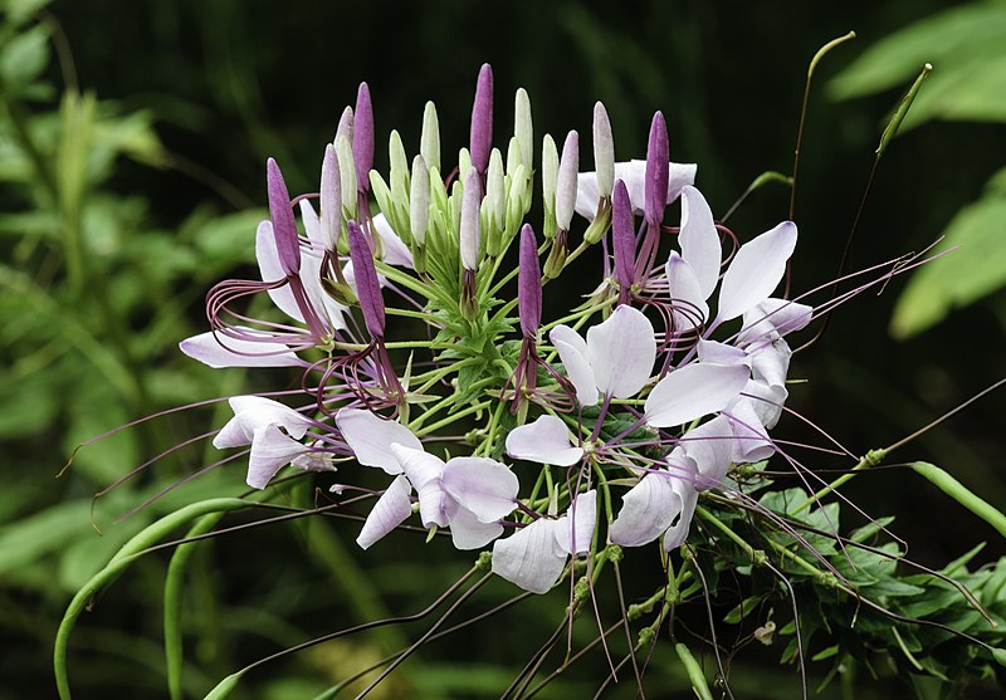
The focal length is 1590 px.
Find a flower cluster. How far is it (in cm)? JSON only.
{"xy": [498, 352], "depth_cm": 33.6}
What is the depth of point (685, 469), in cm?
30.3
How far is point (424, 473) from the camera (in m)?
0.30
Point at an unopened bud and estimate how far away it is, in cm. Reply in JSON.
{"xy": [482, 120], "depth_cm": 33.7}
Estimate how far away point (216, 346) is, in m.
0.34
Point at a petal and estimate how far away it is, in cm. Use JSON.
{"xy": [238, 351], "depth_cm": 34.0}
